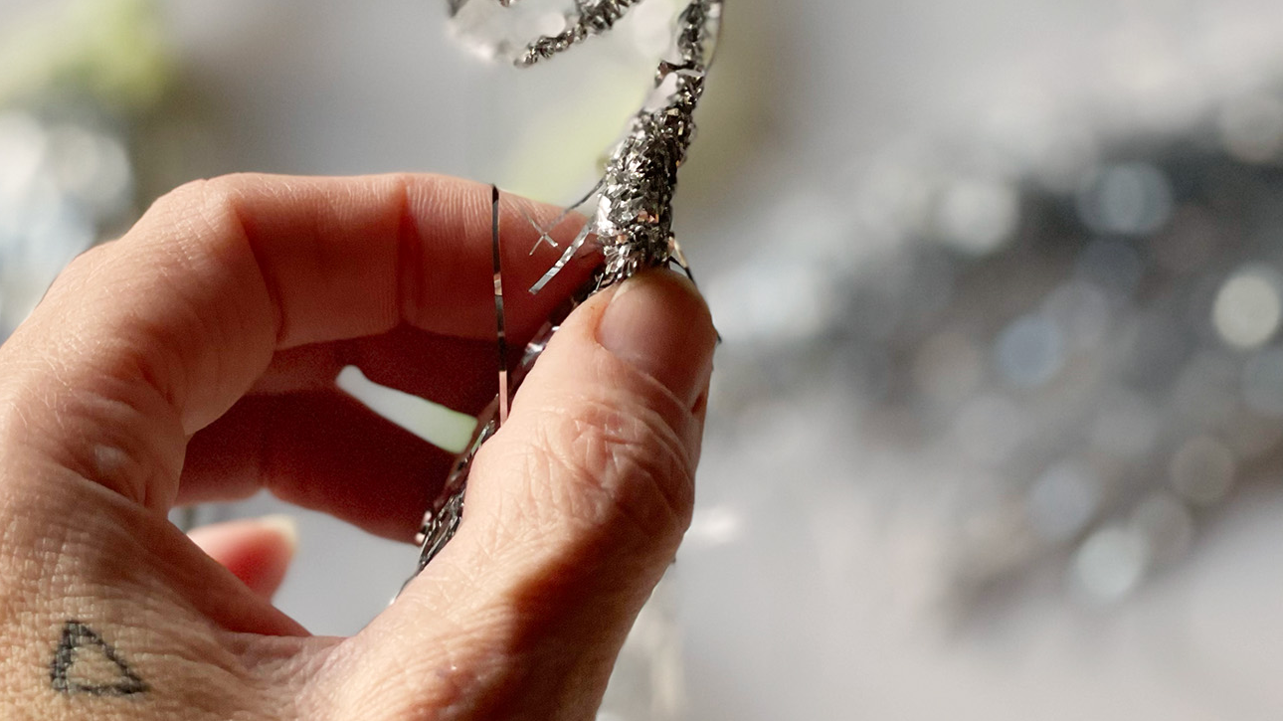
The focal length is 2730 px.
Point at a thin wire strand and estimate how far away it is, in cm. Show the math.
Position in the image: (501, 316)
Edges: (495, 186), (503, 425)
Span in the image = √((503 − 495)² + (425 − 186)²) = 239 px
True span ≈ 3.0 cm
Distance = focal length × true span ÷ span in the image = 2730 × 3.0 ÷ 239 = 34.3 cm
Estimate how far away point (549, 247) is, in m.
0.349
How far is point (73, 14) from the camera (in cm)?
53.3
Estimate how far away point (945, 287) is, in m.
0.494
